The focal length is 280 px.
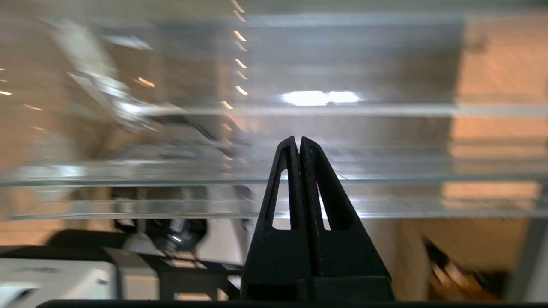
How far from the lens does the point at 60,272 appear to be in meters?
0.447

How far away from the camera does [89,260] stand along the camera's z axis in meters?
0.468

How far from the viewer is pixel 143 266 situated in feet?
1.499

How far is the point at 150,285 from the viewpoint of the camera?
45.1 centimetres
